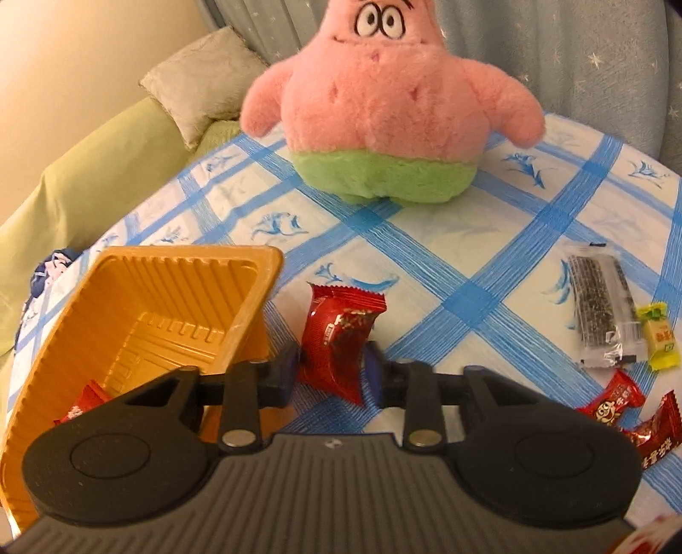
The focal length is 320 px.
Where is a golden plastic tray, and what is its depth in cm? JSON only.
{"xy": [148, 312], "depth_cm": 26.4}
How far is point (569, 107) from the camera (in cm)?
29.6
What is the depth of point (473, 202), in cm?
24.2
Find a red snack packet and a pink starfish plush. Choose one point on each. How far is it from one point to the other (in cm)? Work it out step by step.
Red snack packet: at (342, 314), depth ≈ 15.9 cm
Pink starfish plush: at (377, 110), depth ≈ 17.2 cm
Gap across the image ≈ 12.0 cm
Depth gap = 17.2 − 15.9 = 1.3 cm
Distance = √(gap across the image² + depth gap²) = √(12.0² + 1.3²) = 12.1 cm
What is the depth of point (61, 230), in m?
0.92
